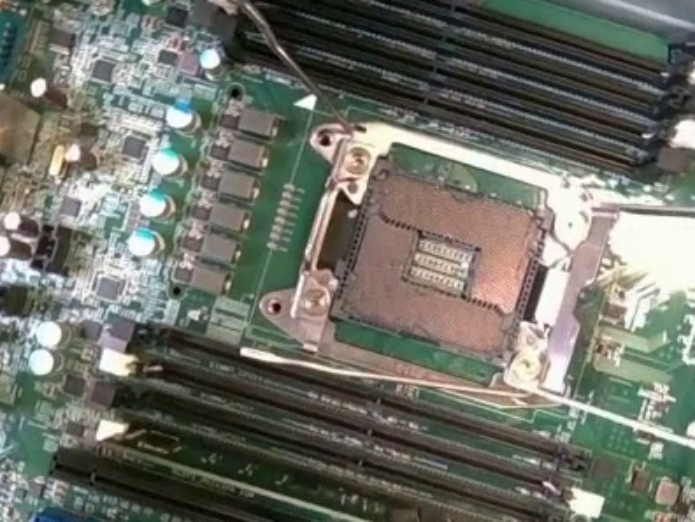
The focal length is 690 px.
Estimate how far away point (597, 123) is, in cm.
21.6
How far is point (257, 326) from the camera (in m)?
0.223
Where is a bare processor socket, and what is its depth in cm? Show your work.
Pixel: (429, 259)
Opposite edges: (355, 241), (527, 287)
Size in pixels = sqrt((527 - 355)^2 + (287 - 241)^2) = 178 px
Actual size: about 5.6 cm
Depth = focal length * actual size / size in pixels = 690 * 5.6 / 178 = 21.7 cm
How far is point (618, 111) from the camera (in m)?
0.219
